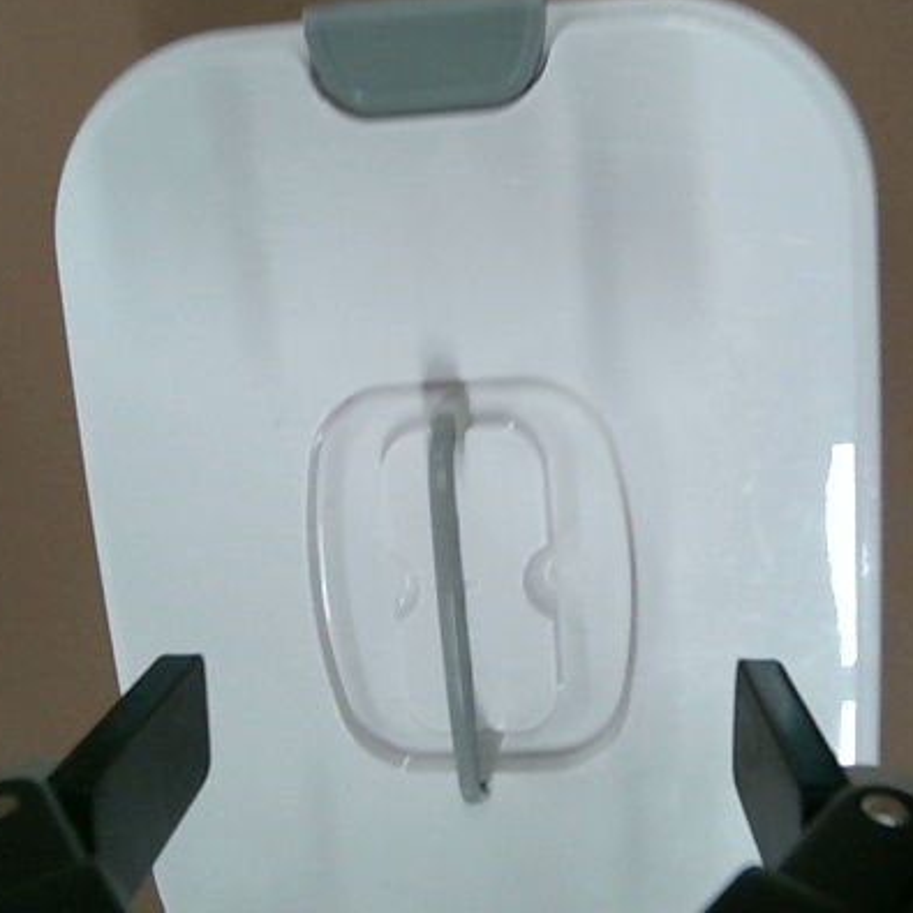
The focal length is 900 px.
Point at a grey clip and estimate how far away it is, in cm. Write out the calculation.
Location: (431, 52)
Opposite edges: (312, 65), (544, 41)
Size in pixels = sqrt((544 - 312)^2 + (65 - 41)^2) = 233 px
True size ≈ 6.0 cm
Depth = focal length * true size / size in pixels = 900 * 6.0 / 233 = 23.2 cm
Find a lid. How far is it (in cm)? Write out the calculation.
Location: (477, 357)
Opposite edges: (87, 458), (878, 444)
Size in pixels = sqrt((878 - 87)^2 + (458 - 444)^2) = 791 px
True size ≈ 23.0 cm
Depth = focal length * true size / size in pixels = 900 * 23.0 / 791 = 26.2 cm
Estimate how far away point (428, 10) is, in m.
0.227
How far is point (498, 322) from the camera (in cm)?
24.7
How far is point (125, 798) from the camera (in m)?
0.122
